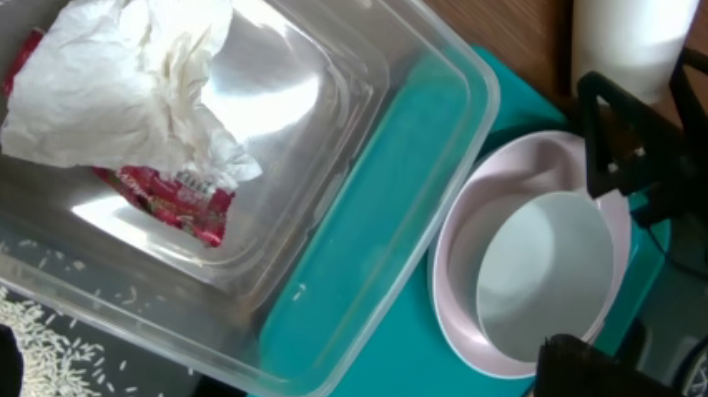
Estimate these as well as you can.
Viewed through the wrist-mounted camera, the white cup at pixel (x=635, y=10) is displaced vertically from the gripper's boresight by 9 millimetres up.
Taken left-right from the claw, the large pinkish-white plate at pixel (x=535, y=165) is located 188 millimetres to the right.
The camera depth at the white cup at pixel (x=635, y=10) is 350 millimetres.
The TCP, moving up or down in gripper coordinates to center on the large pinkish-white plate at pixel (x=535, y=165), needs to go 103 millimetres down.
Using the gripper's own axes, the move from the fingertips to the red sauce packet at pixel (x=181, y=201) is 51 millimetres to the left, 68 millimetres down and 172 millimetres forward.
